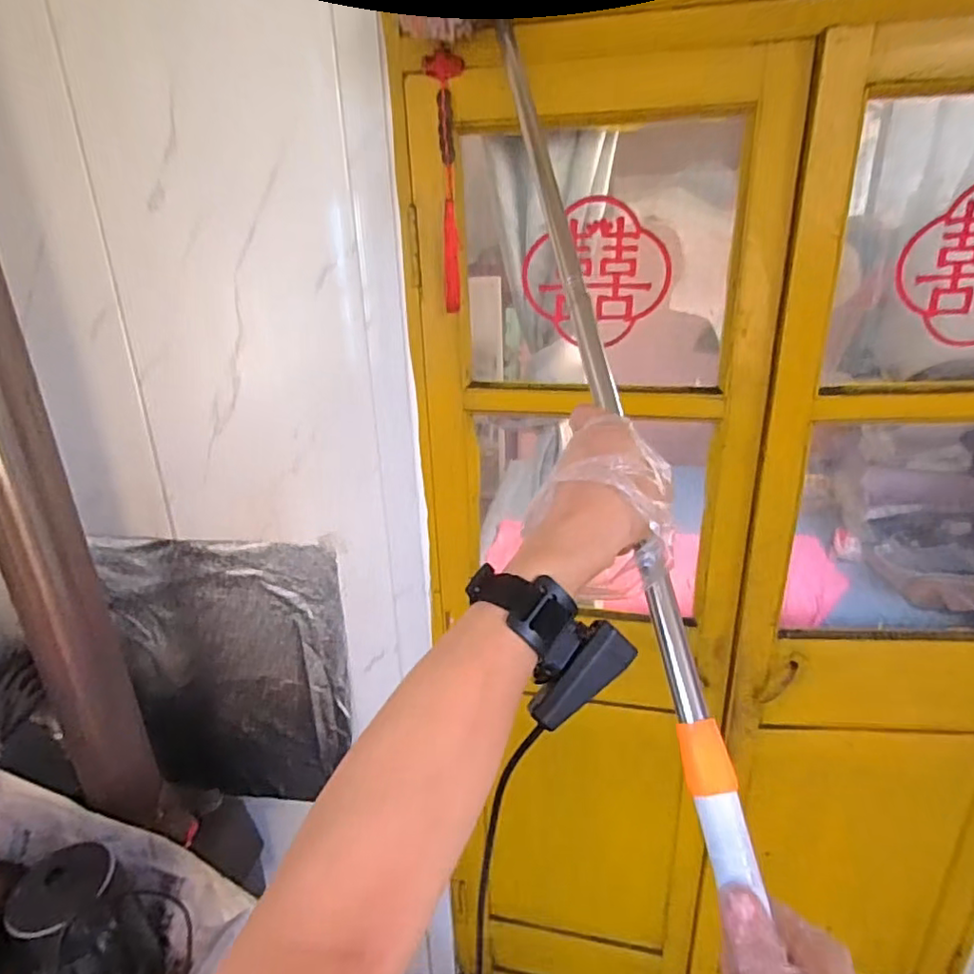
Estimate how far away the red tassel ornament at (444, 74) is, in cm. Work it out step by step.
Edge pixels: (446, 44), (446, 311)
Real size ≈ 35.0 cm
Size in the image = 311 − 44 = 267 px
Focal length ≈ 600 px
Distance = focal length × real size ÷ size in the image = 600 × 35.0 ÷ 267 = 78.7 cm
